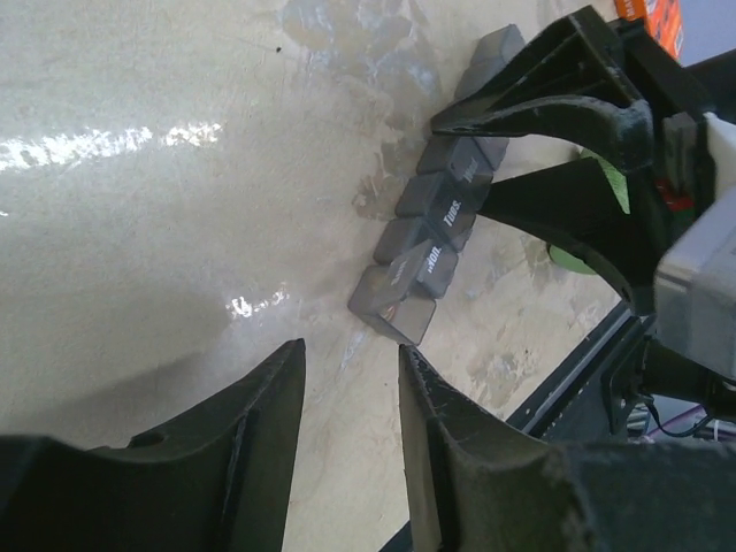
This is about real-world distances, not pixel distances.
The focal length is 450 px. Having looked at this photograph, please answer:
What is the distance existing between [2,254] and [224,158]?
7.7 cm

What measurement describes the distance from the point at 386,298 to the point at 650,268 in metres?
0.114

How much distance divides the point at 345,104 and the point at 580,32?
0.340 ft

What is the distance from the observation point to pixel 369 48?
0.711ft

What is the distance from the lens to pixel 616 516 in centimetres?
3.0

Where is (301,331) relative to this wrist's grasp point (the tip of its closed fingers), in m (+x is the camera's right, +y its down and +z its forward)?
(-0.025, -0.001, 0.052)

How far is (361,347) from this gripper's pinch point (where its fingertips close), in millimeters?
78

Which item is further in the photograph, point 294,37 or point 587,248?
point 587,248

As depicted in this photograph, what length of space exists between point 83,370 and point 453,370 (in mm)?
201

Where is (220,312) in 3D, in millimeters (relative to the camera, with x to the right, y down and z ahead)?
(-60, 13, 173)

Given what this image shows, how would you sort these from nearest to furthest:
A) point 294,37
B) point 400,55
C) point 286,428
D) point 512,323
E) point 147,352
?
point 286,428 < point 147,352 < point 294,37 < point 400,55 < point 512,323

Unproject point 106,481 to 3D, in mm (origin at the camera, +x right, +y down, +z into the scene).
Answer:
(-26, 19, 42)

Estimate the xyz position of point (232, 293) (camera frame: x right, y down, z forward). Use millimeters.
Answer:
(-56, 6, 176)

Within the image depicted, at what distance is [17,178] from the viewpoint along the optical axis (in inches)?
5.05

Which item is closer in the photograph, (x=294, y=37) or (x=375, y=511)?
(x=294, y=37)

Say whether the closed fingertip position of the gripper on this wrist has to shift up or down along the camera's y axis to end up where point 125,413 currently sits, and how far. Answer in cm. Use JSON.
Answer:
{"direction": "down", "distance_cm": 2.1}

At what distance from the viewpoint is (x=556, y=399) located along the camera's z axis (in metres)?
0.395

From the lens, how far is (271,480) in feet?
0.323

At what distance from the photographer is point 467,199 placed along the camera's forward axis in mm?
240

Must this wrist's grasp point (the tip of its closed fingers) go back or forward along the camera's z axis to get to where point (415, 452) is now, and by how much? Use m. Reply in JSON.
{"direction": "back", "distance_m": 0.051}

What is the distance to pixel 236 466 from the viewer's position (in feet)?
0.237

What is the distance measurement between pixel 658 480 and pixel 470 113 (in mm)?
212

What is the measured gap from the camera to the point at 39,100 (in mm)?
131

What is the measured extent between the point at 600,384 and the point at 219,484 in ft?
1.518

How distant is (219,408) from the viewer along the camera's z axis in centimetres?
9.0

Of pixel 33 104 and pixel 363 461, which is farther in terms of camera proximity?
pixel 363 461

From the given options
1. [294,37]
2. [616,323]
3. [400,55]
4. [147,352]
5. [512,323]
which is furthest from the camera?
[616,323]
